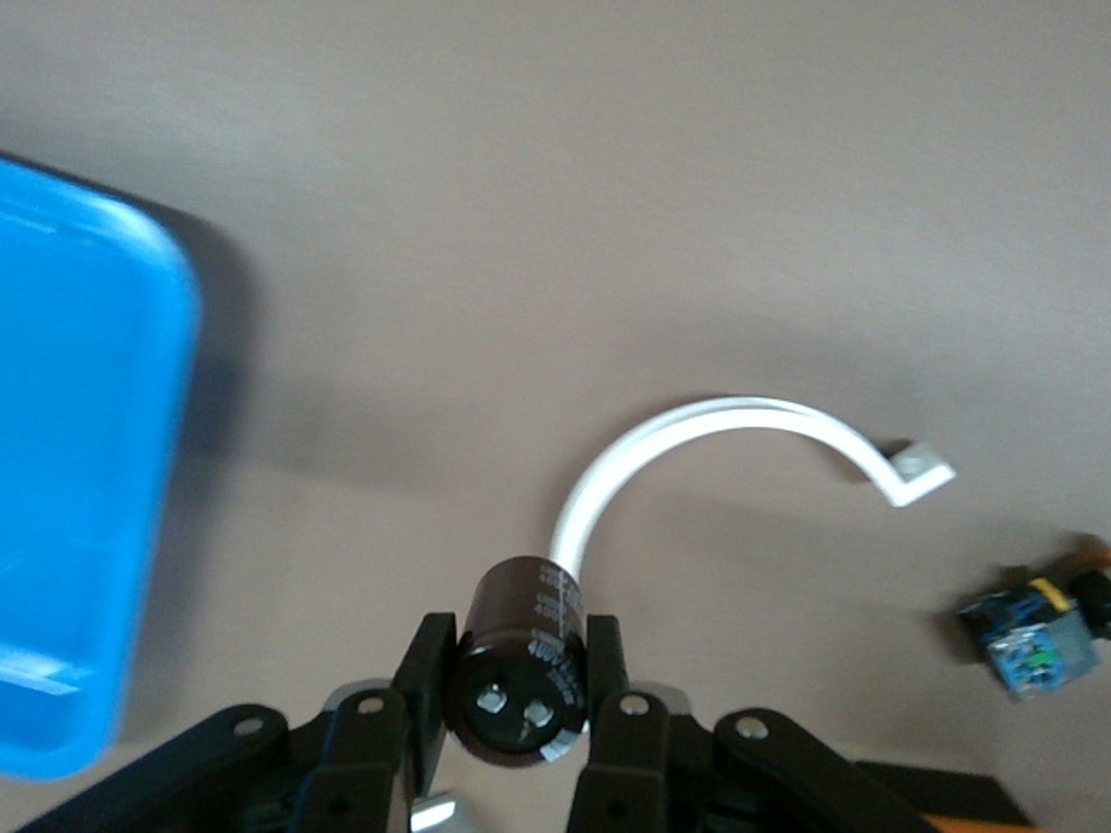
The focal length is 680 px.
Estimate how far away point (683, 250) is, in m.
0.274
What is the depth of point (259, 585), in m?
0.312
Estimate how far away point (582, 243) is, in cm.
27.4
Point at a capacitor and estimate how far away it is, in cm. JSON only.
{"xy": [514, 703], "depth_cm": 14.0}
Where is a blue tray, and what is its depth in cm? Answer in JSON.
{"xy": [98, 294], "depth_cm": 27.8}
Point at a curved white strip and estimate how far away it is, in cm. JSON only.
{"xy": [915, 469], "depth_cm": 27.6}
